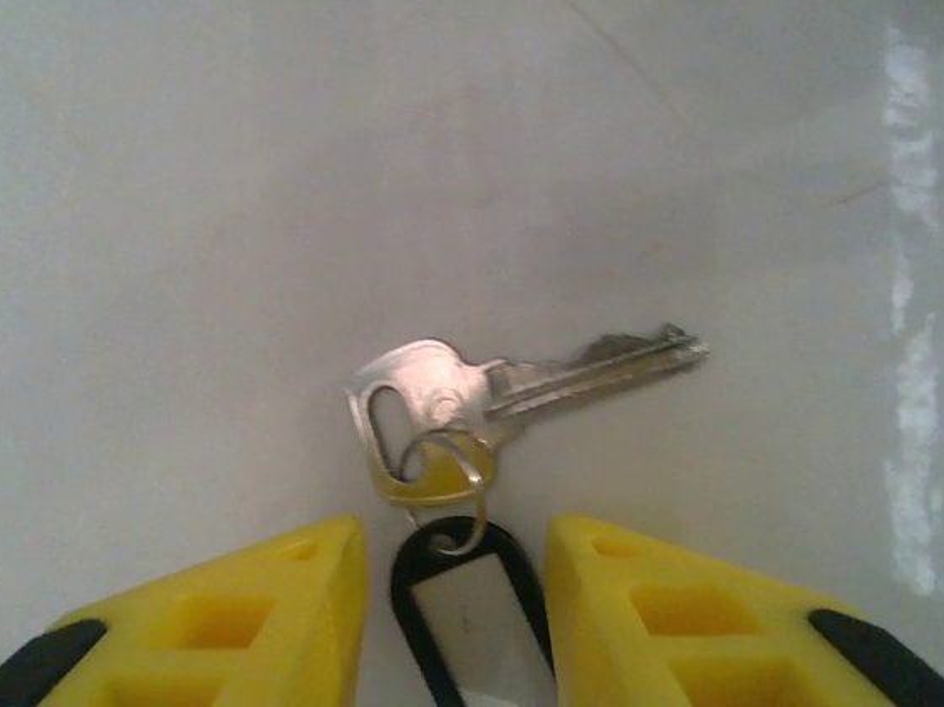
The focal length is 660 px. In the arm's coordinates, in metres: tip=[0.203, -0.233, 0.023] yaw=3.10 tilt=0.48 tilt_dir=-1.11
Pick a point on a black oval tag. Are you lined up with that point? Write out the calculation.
Black oval tag: at (470, 632)
Going straight down, the gripper lands at: (467, 530)
Offset right in the image ≈ 0.000 m
Offset up in the image ≈ -0.016 m
Image right, in the arm's axes = (cos(yaw), sin(yaw)) = (cos(3.10), sin(3.10)) = (-0.999, 0.042)
Image up, in the arm's axes = (-sin(yaw), cos(yaw)) = (-0.042, -0.999)
Move = offset right × image right + offset up × image up = 0.000 × (-0.999, 0.042) + (-0.016) × (-0.042, -0.999) = (0.001, 0.016) m
Target = tip + move = (0.203, -0.233) + (0.001, 0.016) = (0.204, -0.217) m
Distance to move = √(0.001² + 0.016²) = 0.016 m
Lined up (within 0.02 m)? 0.016 < 0.02, so yes
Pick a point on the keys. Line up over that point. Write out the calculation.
Keys: at (445, 389)
Going straight down, the gripper lands at: (467, 530)
Offset right in the image ≈ -0.003 m
Offset up in the image ≈ 0.022 m
Image right, in the arm's axes = (cos(yaw), sin(yaw)) = (cos(3.10), sin(3.10)) = (-0.999, 0.042)
Image up, in the arm's axes = (-sin(yaw), cos(yaw)) = (-0.042, -0.999)
Move = offset right × image right + offset up × image up = -0.003 × (-0.999, 0.042) + 0.022 × (-0.042, -0.999) = (0.002, -0.022) m
Target = tip + move = (0.203, -0.233) + (0.002, -0.022) = (0.205, -0.255) m
Distance to move = √(0.002² + (-0.022)²) = 0.022 m
Lined up already (within 0.02 m)? 0.022 ≥ 0.02, so no
